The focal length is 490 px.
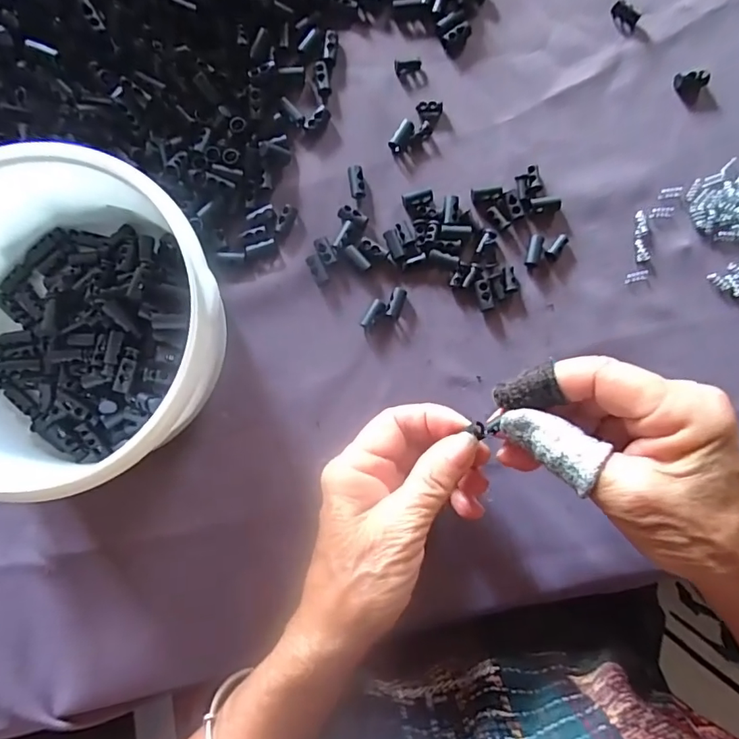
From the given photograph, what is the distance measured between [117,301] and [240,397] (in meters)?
0.08

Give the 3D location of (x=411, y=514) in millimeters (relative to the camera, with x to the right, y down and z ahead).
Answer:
(19, 66, 222)

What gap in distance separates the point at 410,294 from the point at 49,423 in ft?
0.73

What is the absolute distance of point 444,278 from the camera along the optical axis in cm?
29.8

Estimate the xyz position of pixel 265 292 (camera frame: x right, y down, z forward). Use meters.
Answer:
(-0.063, -0.047, 0.297)

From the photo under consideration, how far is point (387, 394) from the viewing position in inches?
11.56

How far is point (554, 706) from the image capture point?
0.25 m

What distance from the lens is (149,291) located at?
0.865 feet

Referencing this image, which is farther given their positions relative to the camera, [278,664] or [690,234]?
[690,234]

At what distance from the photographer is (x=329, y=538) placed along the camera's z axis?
22.3 centimetres

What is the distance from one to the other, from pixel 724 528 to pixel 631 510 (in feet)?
0.10

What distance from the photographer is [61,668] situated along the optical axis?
0.913ft

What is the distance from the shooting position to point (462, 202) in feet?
0.98

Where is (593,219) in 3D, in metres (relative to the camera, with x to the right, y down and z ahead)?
(0.139, -0.093, 0.301)

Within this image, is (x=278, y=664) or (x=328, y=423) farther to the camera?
(x=328, y=423)

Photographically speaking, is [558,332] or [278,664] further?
[558,332]

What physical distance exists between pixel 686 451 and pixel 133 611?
0.977 feet

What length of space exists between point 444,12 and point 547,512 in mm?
313

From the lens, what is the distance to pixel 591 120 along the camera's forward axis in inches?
12.02

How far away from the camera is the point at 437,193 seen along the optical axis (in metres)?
0.30

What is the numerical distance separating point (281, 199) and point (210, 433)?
14.8 cm
